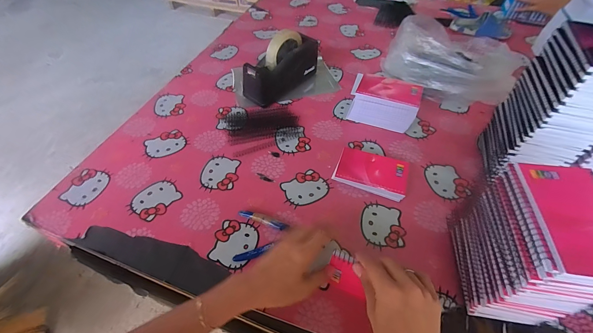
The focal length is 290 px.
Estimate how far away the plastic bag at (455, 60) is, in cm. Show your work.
Opposite edges: (390, 42), (514, 85)
Actual size ~ 32.2 cm
Size in pixels = sqrt((514 - 390)**2 + (85 - 42)**2) = 131 px
Depth = focal length * actual size / size in pixels = 290 * 32.2 / 131 = 71.3 cm
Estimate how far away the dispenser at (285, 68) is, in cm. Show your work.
Opposite edges: (246, 99), (311, 38)
Actual size ~ 21.2 cm
Size in pixels = sqrt((311 - 246)**2 + (99 - 38)**2) = 89 px
Depth = focal length * actual size / size in pixels = 290 * 21.2 / 89 = 69.1 cm
